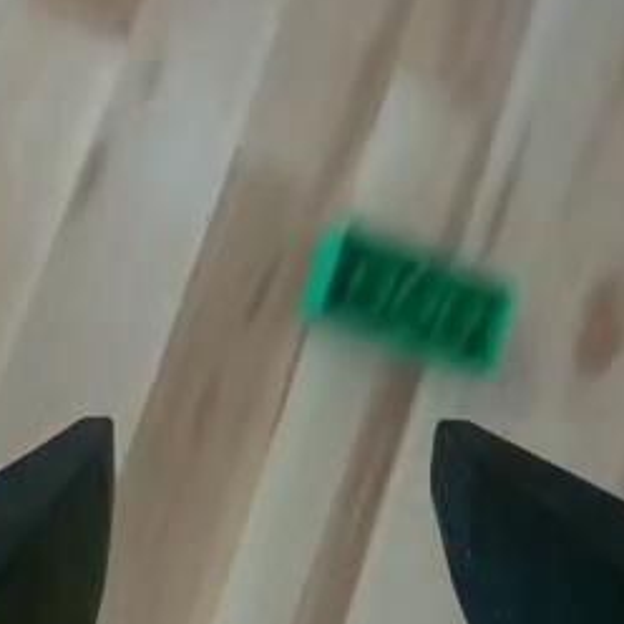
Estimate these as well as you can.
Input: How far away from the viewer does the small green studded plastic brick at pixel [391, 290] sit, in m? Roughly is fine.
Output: 0.26 m.
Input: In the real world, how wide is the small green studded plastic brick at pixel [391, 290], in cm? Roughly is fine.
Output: 3 cm.
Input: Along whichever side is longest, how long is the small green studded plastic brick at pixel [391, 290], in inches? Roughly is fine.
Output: 3 in.
